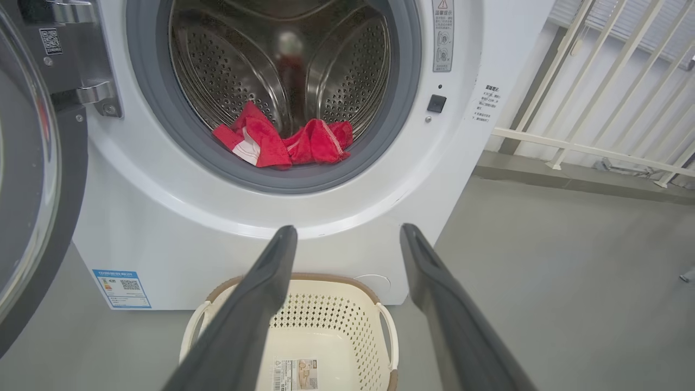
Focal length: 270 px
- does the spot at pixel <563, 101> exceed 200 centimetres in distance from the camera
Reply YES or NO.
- NO
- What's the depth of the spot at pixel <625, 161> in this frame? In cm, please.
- Its depth is about 144.0 centimetres.
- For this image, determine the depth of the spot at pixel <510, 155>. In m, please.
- 1.454 metres or so.
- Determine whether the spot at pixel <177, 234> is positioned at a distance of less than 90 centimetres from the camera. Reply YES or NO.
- YES
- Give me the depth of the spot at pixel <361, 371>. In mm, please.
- About 457 millimetres.
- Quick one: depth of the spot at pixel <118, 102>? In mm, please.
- I'd say 287 millimetres.
